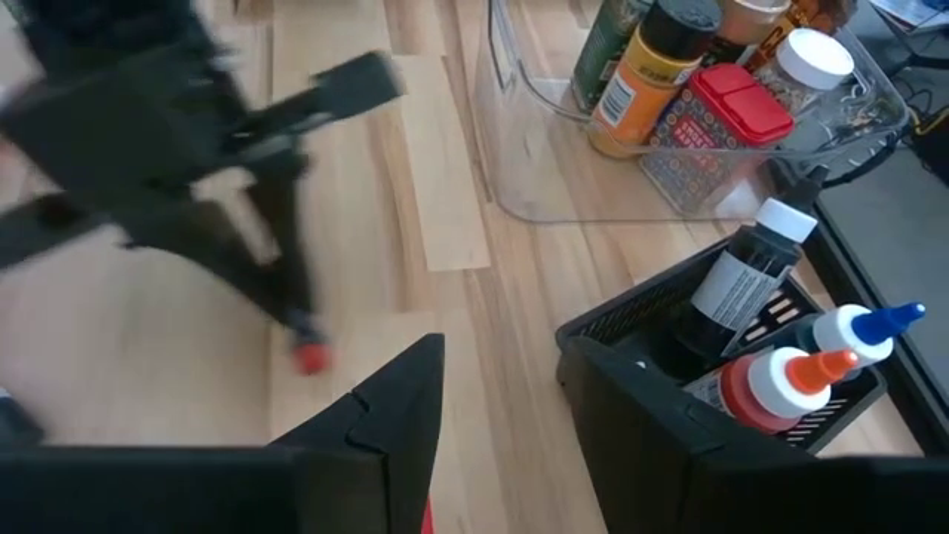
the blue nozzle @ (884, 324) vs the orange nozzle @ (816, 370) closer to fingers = The orange nozzle
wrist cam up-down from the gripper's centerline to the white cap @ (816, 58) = Up 0.07 meters
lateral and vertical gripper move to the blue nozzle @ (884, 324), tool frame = Right 0.17 meters / down 0.04 meters
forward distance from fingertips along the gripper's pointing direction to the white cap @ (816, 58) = 0.23 meters
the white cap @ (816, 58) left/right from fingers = Right 0.21 meters
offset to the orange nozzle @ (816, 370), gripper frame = Right 0.12 meters / down 0.05 meters / forward 0.07 meters
